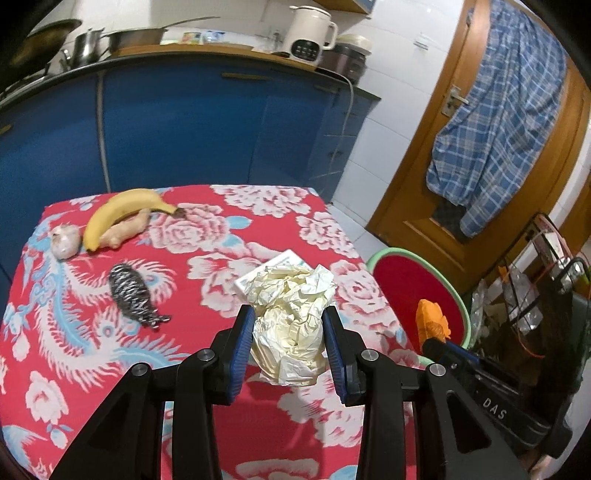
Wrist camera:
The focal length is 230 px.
[request] distance camera point (437, 391)
[reply] 53 mm
[request] For this image, is point (422, 83) less than 2000 mm away from the camera?
[reply] Yes
[request] Need to know the nearer one: point (308, 69) or point (290, 118).
[reply] Point (308, 69)
